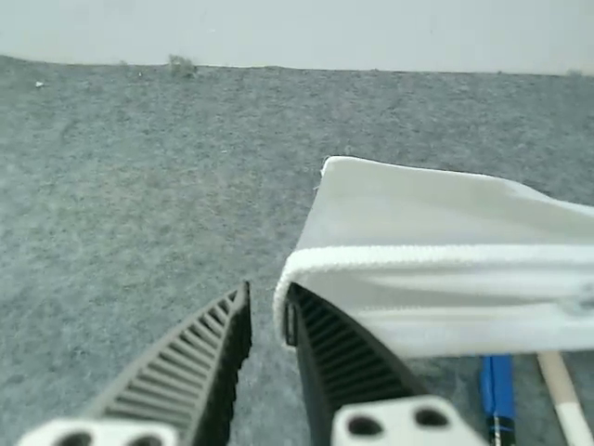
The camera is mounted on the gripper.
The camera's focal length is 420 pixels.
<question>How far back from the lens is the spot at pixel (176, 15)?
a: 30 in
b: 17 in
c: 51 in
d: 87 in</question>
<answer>b</answer>
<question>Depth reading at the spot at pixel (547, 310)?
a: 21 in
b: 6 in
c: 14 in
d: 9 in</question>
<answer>b</answer>
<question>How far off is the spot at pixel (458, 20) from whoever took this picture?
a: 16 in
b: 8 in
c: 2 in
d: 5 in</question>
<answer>a</answer>
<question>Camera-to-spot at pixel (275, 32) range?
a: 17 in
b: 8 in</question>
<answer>a</answer>
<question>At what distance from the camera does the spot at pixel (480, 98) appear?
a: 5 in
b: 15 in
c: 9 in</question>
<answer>b</answer>
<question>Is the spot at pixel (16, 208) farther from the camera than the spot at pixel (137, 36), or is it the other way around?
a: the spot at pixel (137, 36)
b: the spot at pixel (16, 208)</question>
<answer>a</answer>
